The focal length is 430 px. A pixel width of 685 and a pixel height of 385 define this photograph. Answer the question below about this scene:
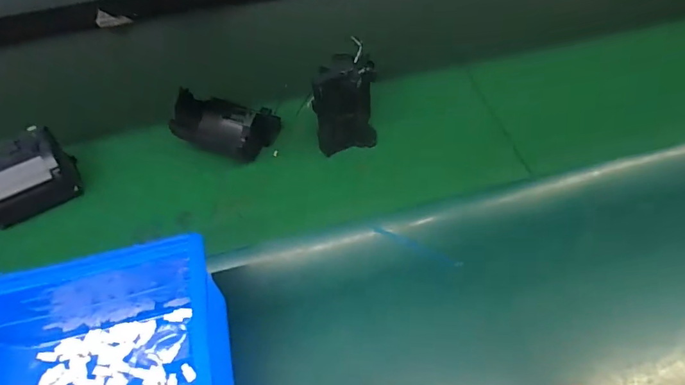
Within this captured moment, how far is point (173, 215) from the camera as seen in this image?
316mm

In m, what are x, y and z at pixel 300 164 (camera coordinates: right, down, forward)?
(-0.033, -0.022, 0.338)

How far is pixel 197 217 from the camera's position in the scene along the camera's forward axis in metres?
0.32

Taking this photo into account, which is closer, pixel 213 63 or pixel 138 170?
pixel 138 170

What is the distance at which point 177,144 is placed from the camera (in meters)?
0.35

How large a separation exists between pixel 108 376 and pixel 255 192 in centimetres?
15.0

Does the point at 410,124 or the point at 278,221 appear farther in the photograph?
the point at 410,124

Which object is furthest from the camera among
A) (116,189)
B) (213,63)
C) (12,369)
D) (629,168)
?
(213,63)

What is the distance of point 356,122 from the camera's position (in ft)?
1.14

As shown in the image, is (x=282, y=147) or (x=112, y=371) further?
(x=282, y=147)

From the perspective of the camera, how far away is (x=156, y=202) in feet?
1.05

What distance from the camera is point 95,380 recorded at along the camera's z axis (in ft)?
0.79

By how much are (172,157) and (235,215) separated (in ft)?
0.25

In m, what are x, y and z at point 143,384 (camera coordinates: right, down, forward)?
(-0.110, 0.107, 0.239)

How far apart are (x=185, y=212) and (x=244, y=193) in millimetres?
45

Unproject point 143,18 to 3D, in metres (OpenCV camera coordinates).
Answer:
(-0.212, -0.186, 0.460)

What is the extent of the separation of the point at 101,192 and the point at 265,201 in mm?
127

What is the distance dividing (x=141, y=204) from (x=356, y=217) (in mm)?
161

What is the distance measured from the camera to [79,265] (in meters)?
0.21

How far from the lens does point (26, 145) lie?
1.000ft

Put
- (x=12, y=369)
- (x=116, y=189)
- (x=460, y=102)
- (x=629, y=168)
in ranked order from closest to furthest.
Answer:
1. (x=12, y=369)
2. (x=629, y=168)
3. (x=116, y=189)
4. (x=460, y=102)

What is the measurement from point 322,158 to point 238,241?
0.09 meters

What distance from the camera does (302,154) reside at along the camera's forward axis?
34.3 centimetres
